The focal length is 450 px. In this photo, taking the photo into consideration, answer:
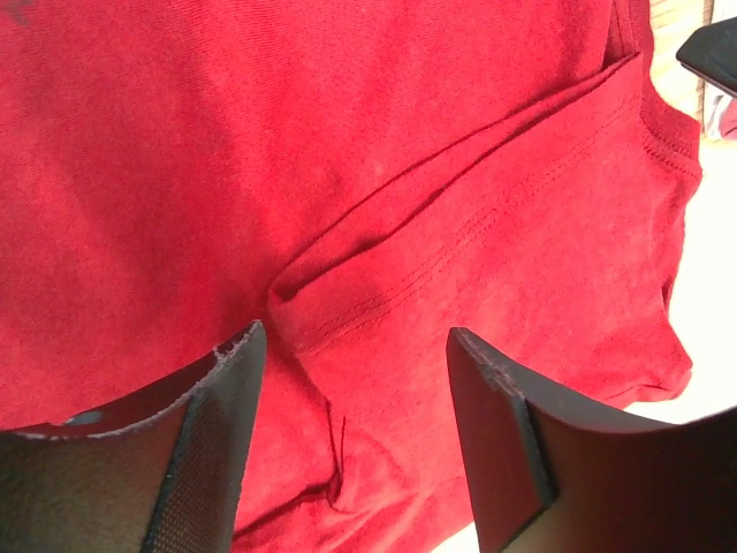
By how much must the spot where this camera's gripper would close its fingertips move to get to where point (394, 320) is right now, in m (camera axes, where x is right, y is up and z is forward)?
(0.013, 0.002, 0.026)

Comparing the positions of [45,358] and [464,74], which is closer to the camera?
[45,358]

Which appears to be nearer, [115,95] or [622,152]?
[115,95]

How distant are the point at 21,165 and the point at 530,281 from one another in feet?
0.625

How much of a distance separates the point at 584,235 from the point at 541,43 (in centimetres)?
8.8

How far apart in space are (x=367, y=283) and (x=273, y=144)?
58 mm

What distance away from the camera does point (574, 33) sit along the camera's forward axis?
184 millimetres

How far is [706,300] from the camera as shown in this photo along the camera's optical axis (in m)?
0.297

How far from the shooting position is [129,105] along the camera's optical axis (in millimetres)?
124

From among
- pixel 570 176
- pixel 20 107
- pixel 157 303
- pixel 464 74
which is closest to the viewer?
pixel 20 107

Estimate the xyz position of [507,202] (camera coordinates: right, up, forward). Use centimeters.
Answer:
(5.7, 3.2, 18.7)

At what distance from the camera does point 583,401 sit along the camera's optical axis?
84mm

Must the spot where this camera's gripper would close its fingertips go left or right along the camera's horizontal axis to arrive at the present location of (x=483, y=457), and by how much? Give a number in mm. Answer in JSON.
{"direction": "right", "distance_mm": 31}

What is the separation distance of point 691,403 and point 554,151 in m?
0.251

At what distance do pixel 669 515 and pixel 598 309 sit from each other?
20.8cm

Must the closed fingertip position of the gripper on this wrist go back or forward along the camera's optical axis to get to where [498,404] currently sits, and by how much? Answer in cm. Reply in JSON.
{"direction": "back", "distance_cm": 5.3}

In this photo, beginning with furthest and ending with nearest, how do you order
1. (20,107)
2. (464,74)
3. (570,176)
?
1. (570,176)
2. (464,74)
3. (20,107)

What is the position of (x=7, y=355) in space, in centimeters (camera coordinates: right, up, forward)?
(-10.1, -2.1, 12.4)

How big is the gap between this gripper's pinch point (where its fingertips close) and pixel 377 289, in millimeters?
25

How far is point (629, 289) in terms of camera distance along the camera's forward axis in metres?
0.242

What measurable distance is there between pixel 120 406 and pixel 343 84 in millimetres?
117

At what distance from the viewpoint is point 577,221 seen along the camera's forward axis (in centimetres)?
20.8

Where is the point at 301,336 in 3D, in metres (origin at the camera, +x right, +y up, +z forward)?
(-0.024, -0.020, 0.158)

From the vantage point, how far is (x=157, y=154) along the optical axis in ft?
0.425

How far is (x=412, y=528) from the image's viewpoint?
0.206 metres

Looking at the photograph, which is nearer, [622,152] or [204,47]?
[204,47]

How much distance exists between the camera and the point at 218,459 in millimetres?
99
